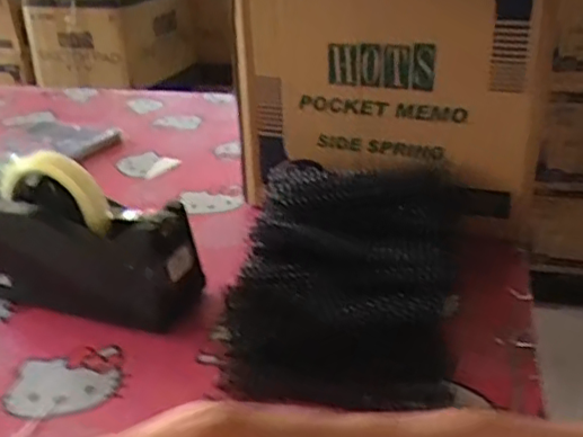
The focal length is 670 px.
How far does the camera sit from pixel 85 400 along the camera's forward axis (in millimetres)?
486

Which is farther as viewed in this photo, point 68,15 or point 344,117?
point 68,15

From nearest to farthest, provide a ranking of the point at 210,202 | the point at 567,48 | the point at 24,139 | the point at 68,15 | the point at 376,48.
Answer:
the point at 376,48 → the point at 210,202 → the point at 24,139 → the point at 567,48 → the point at 68,15

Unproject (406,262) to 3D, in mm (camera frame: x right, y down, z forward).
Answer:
(90, 35, 523)

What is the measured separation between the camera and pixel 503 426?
244 mm

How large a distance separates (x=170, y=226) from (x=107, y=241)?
1.96 inches

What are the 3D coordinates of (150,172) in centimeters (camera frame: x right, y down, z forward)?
(-17.6, -5.7, 85.0)

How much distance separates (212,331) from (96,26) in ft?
5.422

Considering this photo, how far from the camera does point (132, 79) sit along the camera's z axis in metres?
2.098

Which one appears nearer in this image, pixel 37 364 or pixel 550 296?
pixel 37 364

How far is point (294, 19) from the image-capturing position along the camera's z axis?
0.635 m

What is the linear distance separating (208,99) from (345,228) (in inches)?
24.67

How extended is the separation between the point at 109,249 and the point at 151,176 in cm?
31.9

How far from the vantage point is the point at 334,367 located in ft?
1.573

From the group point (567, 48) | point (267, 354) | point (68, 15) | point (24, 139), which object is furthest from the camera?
point (68, 15)

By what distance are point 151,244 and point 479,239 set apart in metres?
0.309

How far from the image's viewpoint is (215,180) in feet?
2.737

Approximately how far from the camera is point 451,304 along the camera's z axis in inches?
22.29

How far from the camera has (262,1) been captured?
0.641 meters

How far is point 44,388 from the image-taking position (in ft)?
1.624

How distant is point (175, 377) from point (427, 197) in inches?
11.73

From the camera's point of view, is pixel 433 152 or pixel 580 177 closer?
pixel 433 152

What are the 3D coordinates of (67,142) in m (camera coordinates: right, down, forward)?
(-0.309, -0.105, 0.939)
